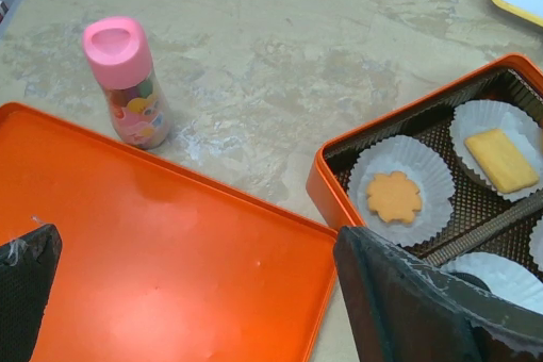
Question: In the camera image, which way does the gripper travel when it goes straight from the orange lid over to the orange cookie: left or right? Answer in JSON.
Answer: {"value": "right"}

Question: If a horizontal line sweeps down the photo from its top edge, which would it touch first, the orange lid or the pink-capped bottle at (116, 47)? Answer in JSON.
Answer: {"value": "the pink-capped bottle"}

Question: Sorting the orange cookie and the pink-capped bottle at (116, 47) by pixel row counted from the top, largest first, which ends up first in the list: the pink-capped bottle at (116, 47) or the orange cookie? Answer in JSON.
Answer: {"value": "the orange cookie"}

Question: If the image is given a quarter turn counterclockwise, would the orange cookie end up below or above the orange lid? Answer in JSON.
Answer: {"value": "above"}

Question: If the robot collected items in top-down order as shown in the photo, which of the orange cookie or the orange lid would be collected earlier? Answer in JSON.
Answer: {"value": "the orange cookie"}

